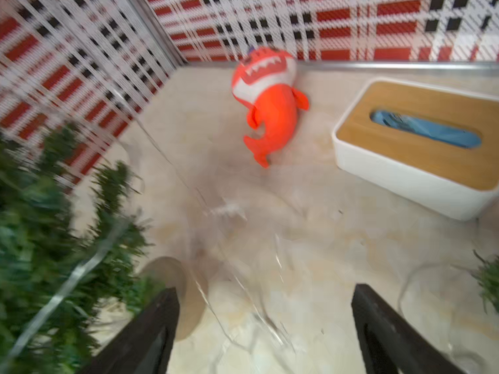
Prompt: To approach the orange shark plush from the side away from the wooden lid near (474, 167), do I come in from the left or right, in the camera view?
Response: left

Prompt: If the left side of the image is trimmed away right up to the gripper, is the wooden lid removed?
Response: no

Prompt: Would the wooden lid need a longer hook than the orange shark plush to pull it in to the camera?
Response: no

Prompt: A robot reported the wooden lid as the more distant object compared with the orange shark plush. Was that report accurate?
Response: no

